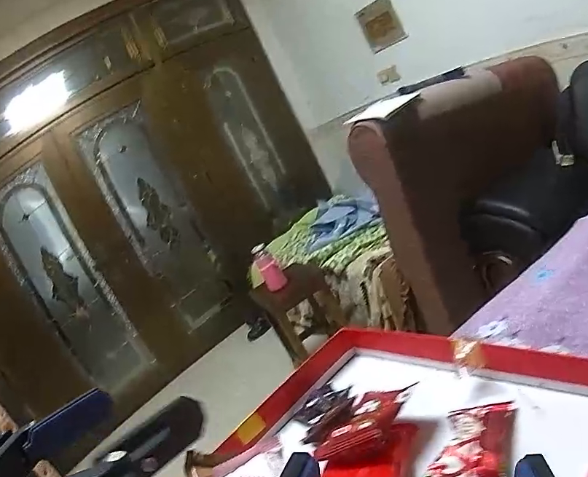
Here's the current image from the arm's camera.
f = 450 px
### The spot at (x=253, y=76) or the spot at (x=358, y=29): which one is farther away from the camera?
the spot at (x=253, y=76)

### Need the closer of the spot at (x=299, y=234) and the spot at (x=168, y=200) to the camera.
the spot at (x=299, y=234)

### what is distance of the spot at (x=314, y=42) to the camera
approx. 293 cm

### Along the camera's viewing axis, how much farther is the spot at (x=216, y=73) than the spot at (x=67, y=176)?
approx. 45 cm

